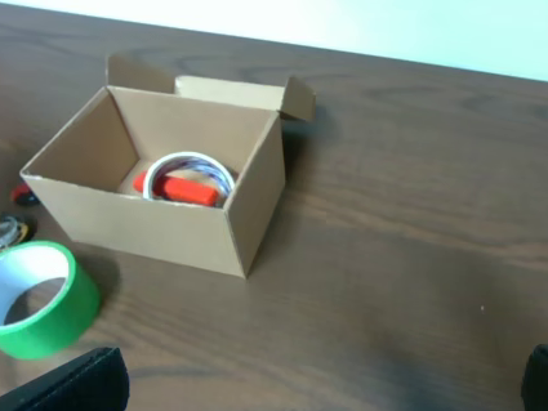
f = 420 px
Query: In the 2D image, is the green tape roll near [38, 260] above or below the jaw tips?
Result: above
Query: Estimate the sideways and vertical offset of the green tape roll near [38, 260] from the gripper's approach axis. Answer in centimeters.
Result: 26.1 cm to the left and 11.6 cm down
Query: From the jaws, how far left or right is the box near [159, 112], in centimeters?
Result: 17.6 cm to the left
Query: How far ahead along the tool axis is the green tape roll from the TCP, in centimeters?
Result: about 25.7 cm
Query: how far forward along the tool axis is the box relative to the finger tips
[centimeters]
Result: about 37.9 cm
